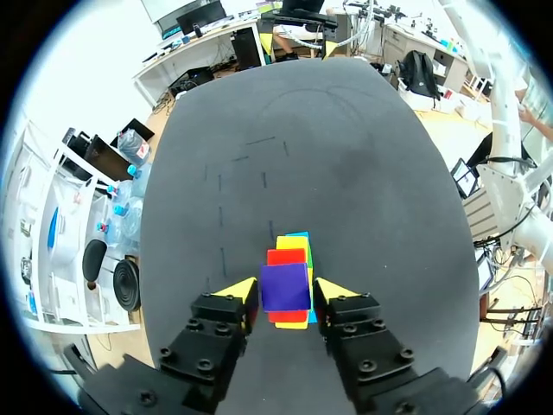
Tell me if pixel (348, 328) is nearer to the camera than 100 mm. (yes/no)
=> Yes.
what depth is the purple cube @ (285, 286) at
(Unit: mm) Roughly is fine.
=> Approx. 113 mm.
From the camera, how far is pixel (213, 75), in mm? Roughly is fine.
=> Approx. 1974 mm.
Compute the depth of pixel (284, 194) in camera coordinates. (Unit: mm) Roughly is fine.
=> Approx. 292 mm.
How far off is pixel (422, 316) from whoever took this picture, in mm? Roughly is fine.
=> Approx. 190 mm.
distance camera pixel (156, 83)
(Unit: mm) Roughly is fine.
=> Approx. 1793 mm.
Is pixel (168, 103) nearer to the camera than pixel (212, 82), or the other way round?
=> Pixel (212, 82).
